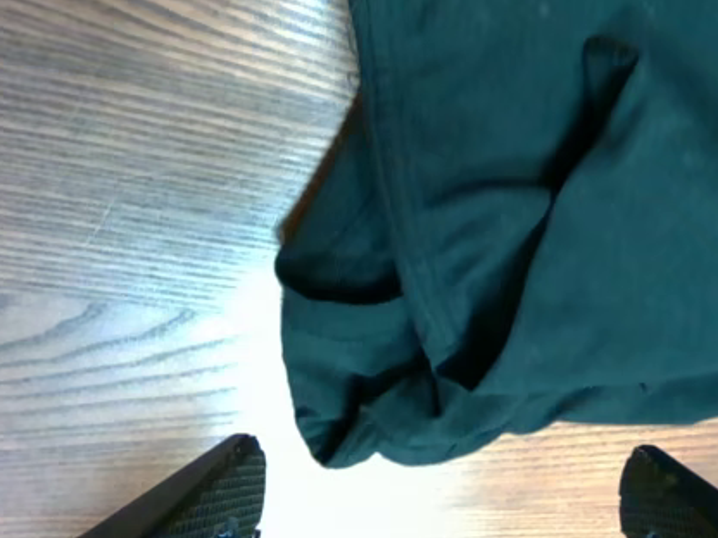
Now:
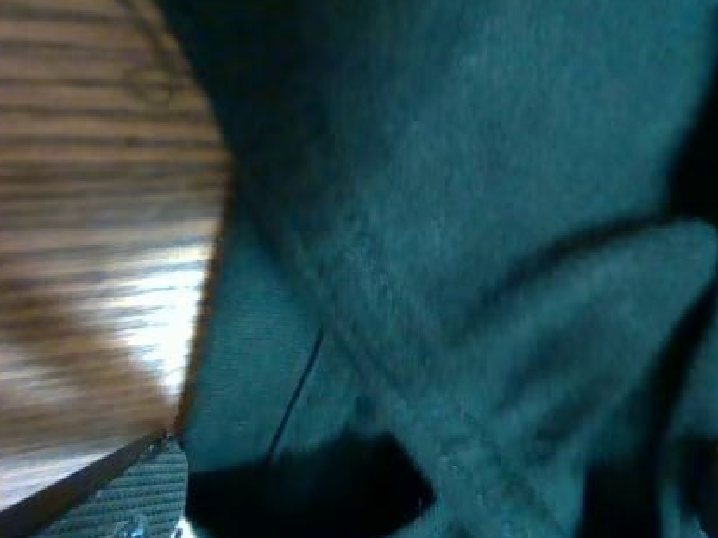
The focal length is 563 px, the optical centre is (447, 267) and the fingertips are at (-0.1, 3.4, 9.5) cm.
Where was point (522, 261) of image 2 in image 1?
[465, 183]
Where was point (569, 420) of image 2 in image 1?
[468, 265]
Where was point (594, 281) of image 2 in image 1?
[492, 201]
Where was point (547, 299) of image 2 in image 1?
[471, 203]
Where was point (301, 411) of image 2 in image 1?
[347, 235]
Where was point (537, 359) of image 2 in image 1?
[461, 230]
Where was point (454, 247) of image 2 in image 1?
[438, 169]
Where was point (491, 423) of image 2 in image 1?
[434, 256]
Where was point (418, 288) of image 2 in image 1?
[418, 181]
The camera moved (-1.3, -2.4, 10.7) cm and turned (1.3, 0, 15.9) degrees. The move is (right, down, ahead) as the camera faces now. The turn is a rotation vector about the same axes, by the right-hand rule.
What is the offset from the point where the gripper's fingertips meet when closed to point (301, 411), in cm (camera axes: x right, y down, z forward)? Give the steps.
Same point in image 1: (347, 235)
Lens distortion: small
Without the rotation = (347, 235) rotated by (-1.3, 0, -15.9) degrees = (344, 276)
Disparity in y = 276 - 411 = -135 px
Pixels from centre = 276 - 267 = 9 px
Depth = (focal length · move down - pixels from centre · move ahead) / disparity = (563 · (-2.4) - 9 · 10.7) / (-135) = (-1351.2 - 96.3) / (-135) = -1447.5 / (-135) = 10.7 cm
Right of the camera = (x - centre x) · depth / focal length = (301 - 447) · 10.7 / 563 = -2.8 cm
Down from the camera = (y - centre y) · depth / focal length = (411 - 267) · 10.7 / 563 = 2.7 cm
From the fingertips = (right, down, depth) - fingertips = (-2.8, 2.7, 10.7) - (-0.1, 3.4, 9.5) = (-2.7, -0.7, 1.2) cm
Between the fingers? maybe
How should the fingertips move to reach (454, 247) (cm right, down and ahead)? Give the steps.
Same point in image 1: (438, 169)
Lens distortion: small
Without the rotation = (438, 169) rotated by (-1.3, 0, -15.9) degrees = (413, 188)
Disparity in y = 188 - 247 = -59 px
Pixels from centre = 188 - 267 = -79 px
Depth = (focal length · move down - pixels from centre · move ahead) / disparity = (563 · (-2.4) - (-79) · 10.7) / (-59) = (-1351.2 - (-845.3)) / (-59) = -505.9 / (-59) = 8.6 cm
Right of the camera = (x - centre x) · depth / focal length = (454 - 447) · 8.6 / 563 = 0.1 cm
Down from the camera = (y - centre y) · depth / focal length = (247 - 267) · 8.6 / 563 = -0.3 cm
From the fingertips = (right, down, depth) - fingertips = (0.1, -0.3, 8.6) - (-0.1, 3.4, 9.5) = (0.2, -3.7, -0.9) cm
Between the fingers? no
